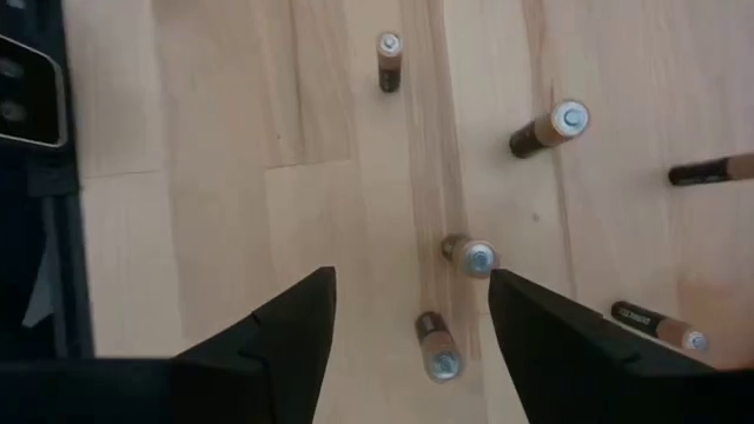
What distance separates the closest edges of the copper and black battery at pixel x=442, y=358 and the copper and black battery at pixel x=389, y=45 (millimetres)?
approximately 100 millimeters

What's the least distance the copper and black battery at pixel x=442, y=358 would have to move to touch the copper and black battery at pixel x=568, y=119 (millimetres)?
approximately 77 millimeters

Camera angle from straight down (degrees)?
approximately 2°

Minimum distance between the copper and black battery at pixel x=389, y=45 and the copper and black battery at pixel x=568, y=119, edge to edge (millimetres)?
approximately 54 millimeters

